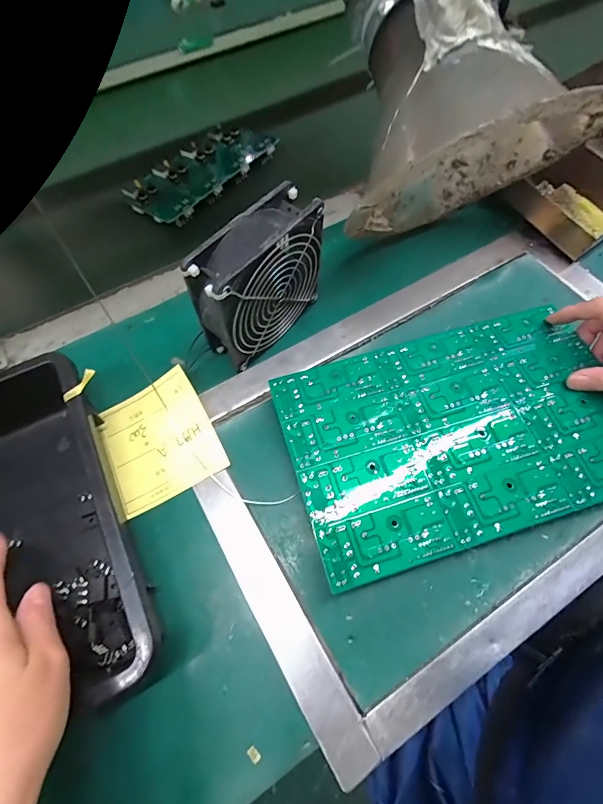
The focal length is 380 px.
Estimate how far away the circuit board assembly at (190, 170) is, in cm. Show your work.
Edges: (141, 215), (250, 130)
Real span ≈ 17.6 cm
Span in pixels = √((250 − 141)² + (215 − 130)²) = 138 px
Distance from the camera = focal length × real span / span in pixels = 380 × 17.6 / 138 = 48.5 cm
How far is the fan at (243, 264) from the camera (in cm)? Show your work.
Edges: (195, 312), (323, 204)
Real span ≈ 14.5 cm
Span in pixels = √((323 − 195)² + (312 − 204)²) = 167 px
Distance from the camera = focal length × real span / span in pixels = 380 × 14.5 / 167 = 33.0 cm
